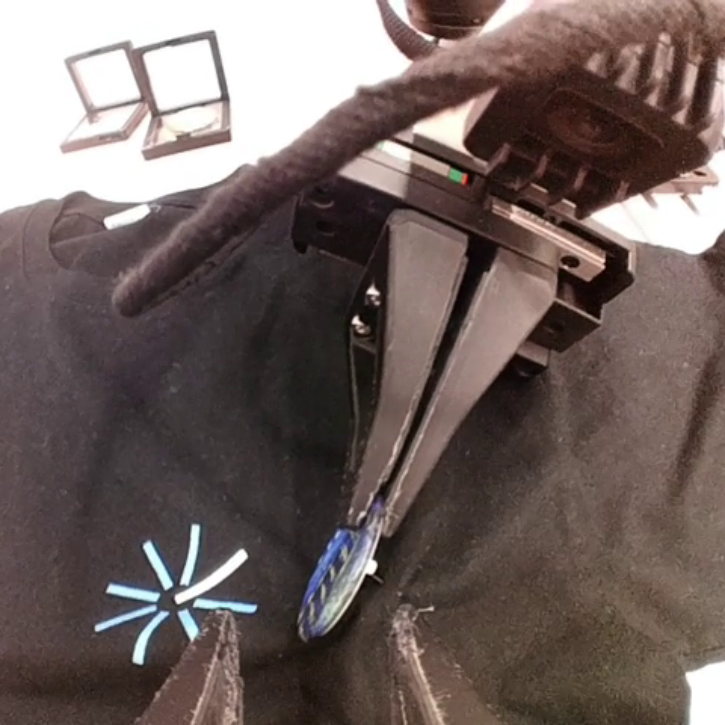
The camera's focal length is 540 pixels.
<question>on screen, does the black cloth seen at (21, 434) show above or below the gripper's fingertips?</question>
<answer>Above</answer>
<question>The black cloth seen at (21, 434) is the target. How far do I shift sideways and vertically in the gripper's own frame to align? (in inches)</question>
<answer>Left: 4.9 inches, down: 1.3 inches</answer>
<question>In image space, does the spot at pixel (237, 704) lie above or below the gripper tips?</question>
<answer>Below</answer>
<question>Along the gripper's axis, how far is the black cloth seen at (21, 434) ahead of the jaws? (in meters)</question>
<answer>0.113 meters</answer>
